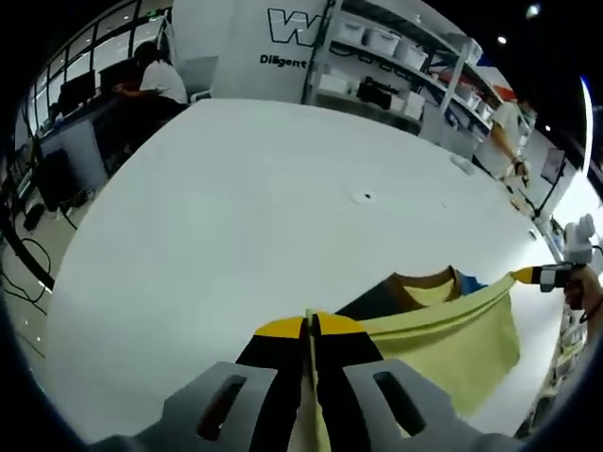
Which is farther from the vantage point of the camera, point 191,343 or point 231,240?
point 231,240

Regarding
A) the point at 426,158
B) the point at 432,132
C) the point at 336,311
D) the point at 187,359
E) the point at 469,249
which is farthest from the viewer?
the point at 432,132

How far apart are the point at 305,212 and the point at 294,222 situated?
0.03 metres

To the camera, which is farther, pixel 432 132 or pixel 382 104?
pixel 382 104

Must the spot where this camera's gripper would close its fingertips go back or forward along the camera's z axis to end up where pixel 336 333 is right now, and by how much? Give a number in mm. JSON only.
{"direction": "back", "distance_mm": 41}

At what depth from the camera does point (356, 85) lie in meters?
1.56

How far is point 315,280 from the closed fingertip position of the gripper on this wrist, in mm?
82

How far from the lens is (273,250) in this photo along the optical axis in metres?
0.22

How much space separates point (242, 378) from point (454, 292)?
0.29 m

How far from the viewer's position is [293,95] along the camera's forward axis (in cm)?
199.1

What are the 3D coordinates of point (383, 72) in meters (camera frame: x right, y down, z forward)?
(0.993, -1.962, 1.835)

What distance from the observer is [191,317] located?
0.15m

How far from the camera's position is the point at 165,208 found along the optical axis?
8.80 inches

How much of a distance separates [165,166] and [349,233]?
1.093 ft

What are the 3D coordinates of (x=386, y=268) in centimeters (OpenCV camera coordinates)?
(10.2, 5.3, 23.3)

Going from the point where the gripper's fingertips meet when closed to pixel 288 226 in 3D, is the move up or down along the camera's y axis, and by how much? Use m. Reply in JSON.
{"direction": "up", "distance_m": 0.050}

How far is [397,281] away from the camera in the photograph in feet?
0.71

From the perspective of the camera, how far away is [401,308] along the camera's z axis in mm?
191

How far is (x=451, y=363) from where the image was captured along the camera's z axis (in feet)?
0.42

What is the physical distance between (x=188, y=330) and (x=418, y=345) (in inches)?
8.25

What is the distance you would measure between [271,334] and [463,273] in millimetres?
330

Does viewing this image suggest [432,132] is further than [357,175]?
Yes

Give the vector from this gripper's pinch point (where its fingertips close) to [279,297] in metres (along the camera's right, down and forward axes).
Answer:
(-0.023, 0.018, 0.060)

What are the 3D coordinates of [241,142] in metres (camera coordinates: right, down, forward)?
(-0.135, -0.176, 0.380)

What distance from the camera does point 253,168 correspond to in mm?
322

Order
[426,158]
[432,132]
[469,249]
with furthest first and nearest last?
[432,132] → [426,158] → [469,249]

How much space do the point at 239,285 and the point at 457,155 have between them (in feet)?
3.65
